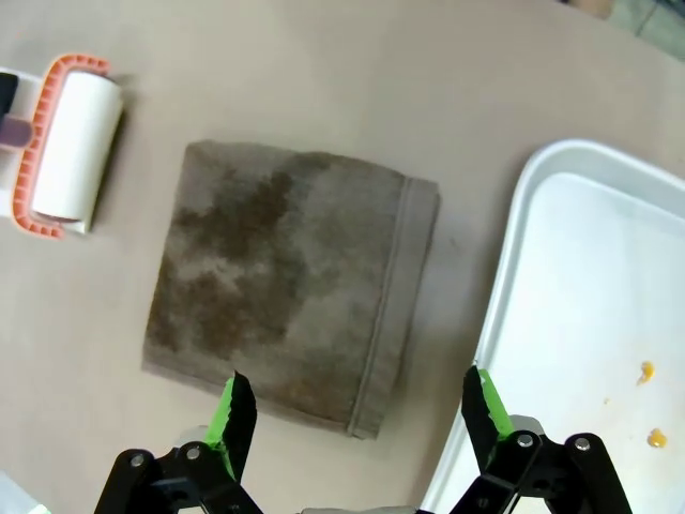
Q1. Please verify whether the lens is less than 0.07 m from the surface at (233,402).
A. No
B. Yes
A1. A

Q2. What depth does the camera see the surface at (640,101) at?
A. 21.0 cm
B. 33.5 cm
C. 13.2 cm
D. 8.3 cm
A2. A

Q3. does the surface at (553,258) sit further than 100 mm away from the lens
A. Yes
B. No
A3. A

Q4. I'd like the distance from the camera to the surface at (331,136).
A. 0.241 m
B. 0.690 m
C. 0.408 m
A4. A

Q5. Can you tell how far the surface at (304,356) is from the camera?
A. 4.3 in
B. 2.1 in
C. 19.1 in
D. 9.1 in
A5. D

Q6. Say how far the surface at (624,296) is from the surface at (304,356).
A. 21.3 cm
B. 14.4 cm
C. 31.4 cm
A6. A

